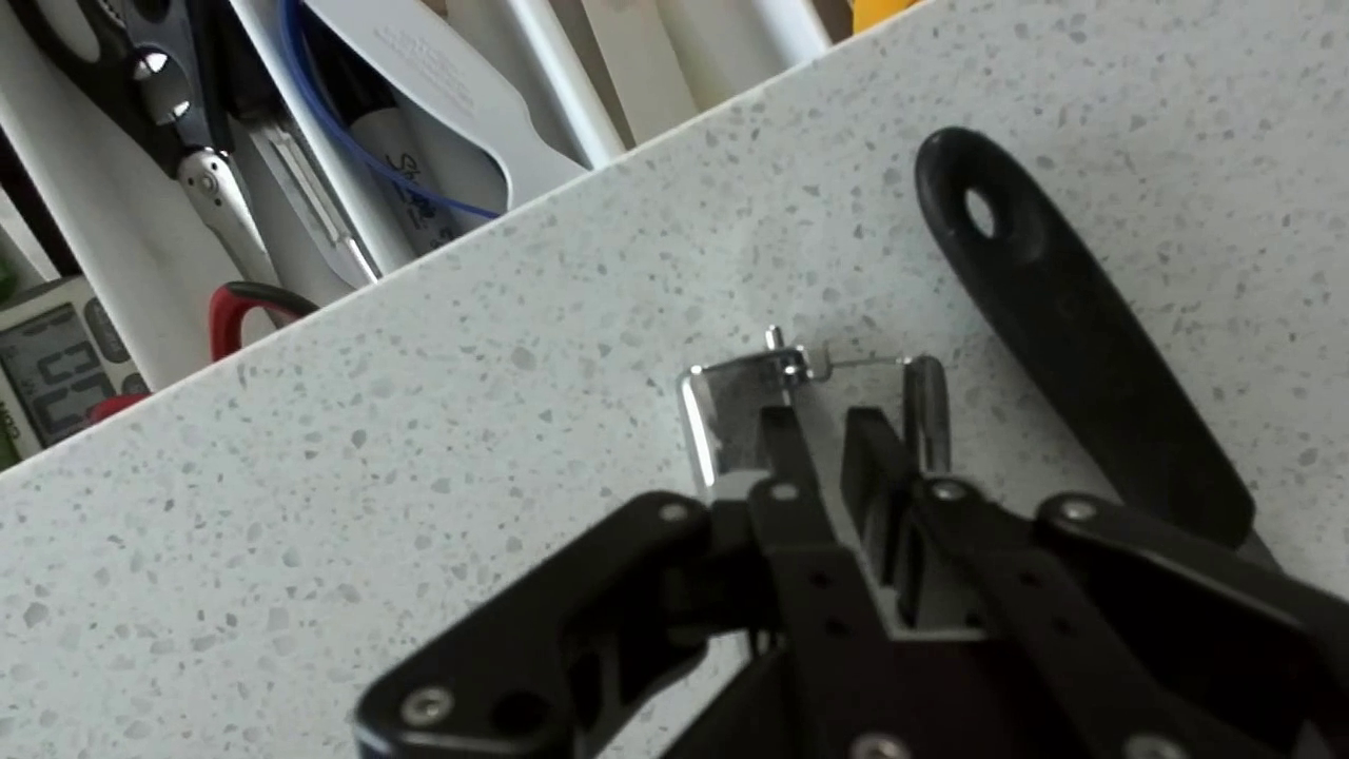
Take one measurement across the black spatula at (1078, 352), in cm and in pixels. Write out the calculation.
Actual span ≈ 2.6 cm
Edge pixels: (1036, 384), (1133, 312)
Span in pixels = √((1133 - 1036)² + (384 - 312)²) = 121 px
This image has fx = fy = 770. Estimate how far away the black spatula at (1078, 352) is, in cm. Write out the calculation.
Distance from the camera = focal length × actual span / span in pixels = 770 × 2.6 / 121 = 16.5 cm
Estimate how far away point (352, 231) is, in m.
0.317
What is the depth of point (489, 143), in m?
0.295
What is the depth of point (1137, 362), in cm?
17.6
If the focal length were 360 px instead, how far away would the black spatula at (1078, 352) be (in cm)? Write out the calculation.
Distance from the camera = focal length × actual span / span in pixels = 360 × 2.6 / 121 = 7.7 cm
